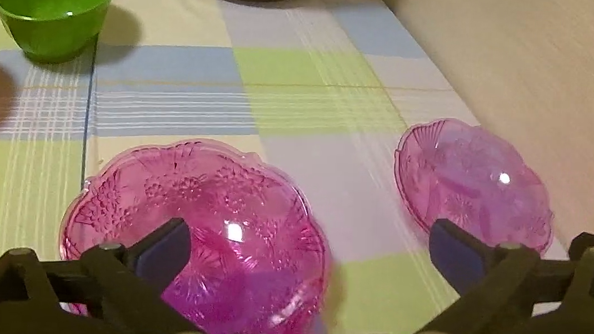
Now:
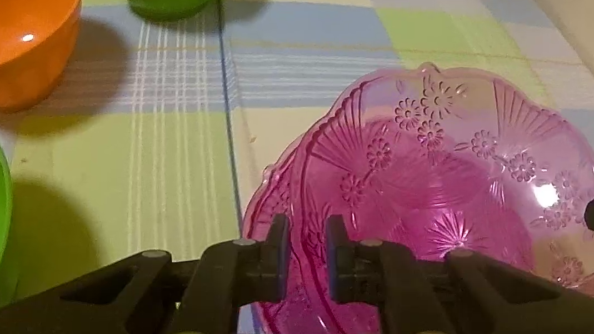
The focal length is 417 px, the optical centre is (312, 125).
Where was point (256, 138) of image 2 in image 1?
[102, 161]
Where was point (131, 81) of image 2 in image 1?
[15, 114]
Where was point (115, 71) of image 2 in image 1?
[4, 106]
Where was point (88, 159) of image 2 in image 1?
out of view
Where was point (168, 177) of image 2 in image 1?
[32, 192]
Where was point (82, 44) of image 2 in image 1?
out of view
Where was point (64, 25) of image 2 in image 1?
out of view
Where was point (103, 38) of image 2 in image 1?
out of view
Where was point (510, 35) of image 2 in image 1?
[371, 66]
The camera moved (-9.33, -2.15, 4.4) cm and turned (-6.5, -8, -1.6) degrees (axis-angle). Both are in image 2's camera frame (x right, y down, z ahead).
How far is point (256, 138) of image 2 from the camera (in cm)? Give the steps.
Same point in image 1: (102, 161)
Lens distortion: too large to triangulate
Depth by eye ≈ 31.7 cm
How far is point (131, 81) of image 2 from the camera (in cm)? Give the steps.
Same point in image 1: (15, 114)
Lens distortion: too large to triangulate
Depth by eye ≈ 33.0 cm
